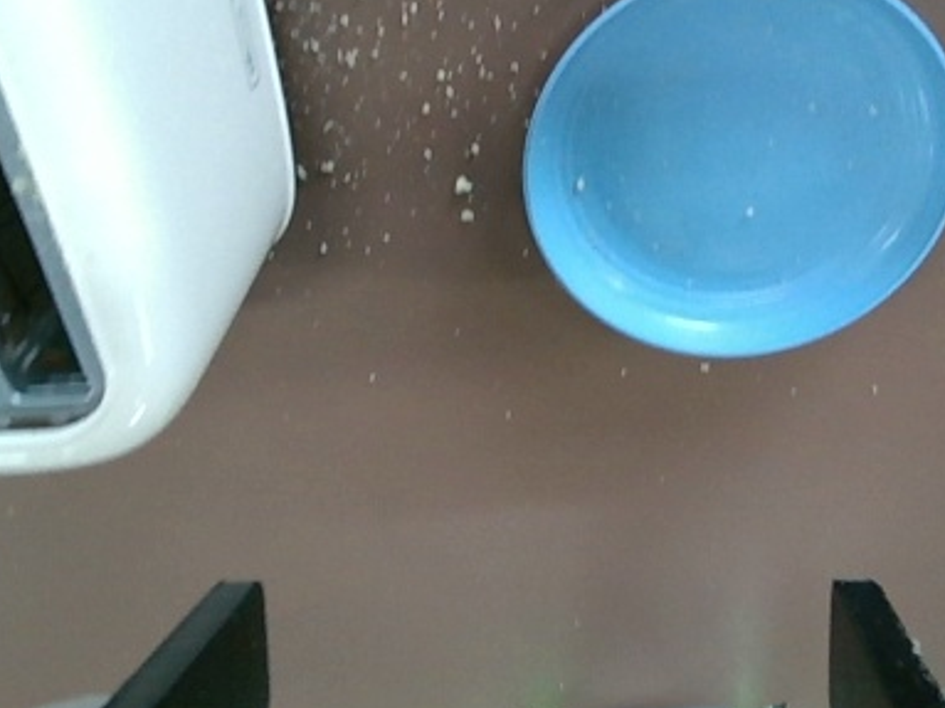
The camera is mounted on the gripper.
> Is the gripper more to the left than the blue plate at (743, 161) is?
Yes
> In the wrist-mounted camera's picture, how far above or below the tool's aim does the blue plate at (743, 161) appear, in inches? Digits only. Positive means down.
-2.9
